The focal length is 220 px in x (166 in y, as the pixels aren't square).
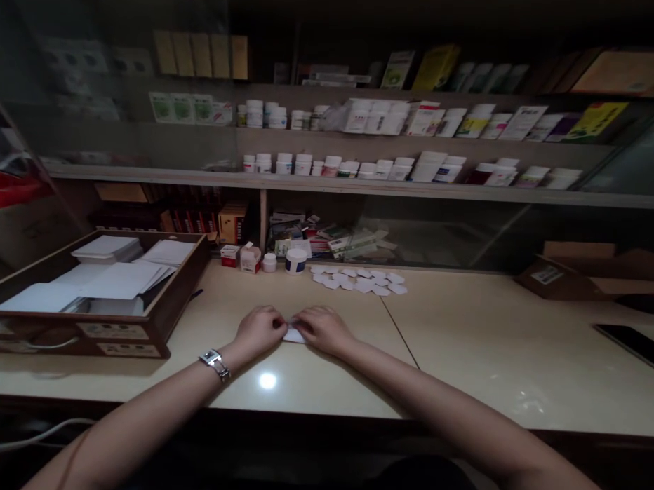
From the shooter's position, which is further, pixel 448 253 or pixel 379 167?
pixel 448 253

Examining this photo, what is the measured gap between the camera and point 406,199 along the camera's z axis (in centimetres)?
100.7

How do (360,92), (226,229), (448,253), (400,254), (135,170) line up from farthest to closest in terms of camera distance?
(448,253), (400,254), (226,229), (360,92), (135,170)

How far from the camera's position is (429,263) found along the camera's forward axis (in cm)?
76.2

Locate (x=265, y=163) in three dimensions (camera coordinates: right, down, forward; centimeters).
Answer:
(-13.7, -24.4, 47.7)

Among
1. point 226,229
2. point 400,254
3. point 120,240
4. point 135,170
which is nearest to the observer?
point 135,170

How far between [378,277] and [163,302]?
1.713 ft

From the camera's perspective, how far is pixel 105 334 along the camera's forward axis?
259 mm

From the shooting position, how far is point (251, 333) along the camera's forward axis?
362 mm

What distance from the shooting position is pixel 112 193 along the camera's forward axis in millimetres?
504

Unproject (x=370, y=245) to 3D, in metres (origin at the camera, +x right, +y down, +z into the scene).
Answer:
(0.116, 0.002, 0.681)

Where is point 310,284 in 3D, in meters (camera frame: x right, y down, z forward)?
(-0.046, 0.135, 0.575)

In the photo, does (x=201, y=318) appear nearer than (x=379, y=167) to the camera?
Yes

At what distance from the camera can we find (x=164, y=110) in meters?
0.415

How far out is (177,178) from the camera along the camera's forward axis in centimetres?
43.1

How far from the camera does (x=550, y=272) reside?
704mm

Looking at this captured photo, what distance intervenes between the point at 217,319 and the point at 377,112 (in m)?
0.638

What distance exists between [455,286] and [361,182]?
1.479 ft

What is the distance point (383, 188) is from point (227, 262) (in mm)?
455

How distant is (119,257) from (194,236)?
183 mm

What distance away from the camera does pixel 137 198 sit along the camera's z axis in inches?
20.69

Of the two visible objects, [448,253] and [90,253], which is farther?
[448,253]

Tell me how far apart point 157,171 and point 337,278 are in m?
0.551
